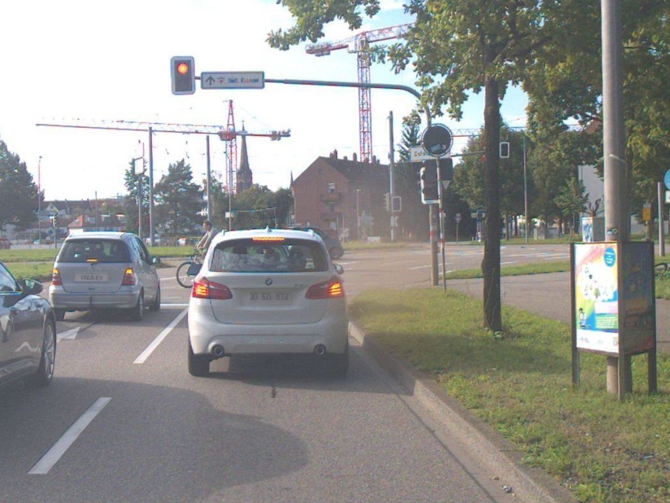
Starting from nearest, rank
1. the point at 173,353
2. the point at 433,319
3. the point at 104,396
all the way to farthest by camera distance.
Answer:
1. the point at 104,396
2. the point at 173,353
3. the point at 433,319

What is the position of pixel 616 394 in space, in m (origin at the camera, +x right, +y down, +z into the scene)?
(2.29, 1.11, 8.62)

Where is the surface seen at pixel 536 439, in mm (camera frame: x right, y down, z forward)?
(1346, 1199, 7044)

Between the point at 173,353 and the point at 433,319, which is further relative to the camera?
the point at 433,319

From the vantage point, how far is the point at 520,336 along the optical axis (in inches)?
522

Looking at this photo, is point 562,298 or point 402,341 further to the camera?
point 562,298

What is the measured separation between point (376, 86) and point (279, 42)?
582 inches

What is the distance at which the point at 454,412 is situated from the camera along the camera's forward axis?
8498 millimetres

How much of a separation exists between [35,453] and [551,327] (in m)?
8.36

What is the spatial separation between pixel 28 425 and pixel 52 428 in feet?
0.70

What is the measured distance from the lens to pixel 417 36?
12.6m

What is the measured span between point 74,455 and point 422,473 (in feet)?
8.04

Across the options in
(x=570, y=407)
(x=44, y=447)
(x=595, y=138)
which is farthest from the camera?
(x=595, y=138)

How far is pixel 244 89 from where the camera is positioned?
1122 inches

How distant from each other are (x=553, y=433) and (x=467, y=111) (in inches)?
365

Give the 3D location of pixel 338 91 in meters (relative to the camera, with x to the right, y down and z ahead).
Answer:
(0.09, -4.20, 28.50)

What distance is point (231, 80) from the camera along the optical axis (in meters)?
28.4

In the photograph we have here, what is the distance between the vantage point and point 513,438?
7.14 meters

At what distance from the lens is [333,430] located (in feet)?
27.2

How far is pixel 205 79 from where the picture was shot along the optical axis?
28255 mm

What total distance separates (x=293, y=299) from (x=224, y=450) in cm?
360

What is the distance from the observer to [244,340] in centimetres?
1080

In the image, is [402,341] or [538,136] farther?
[538,136]
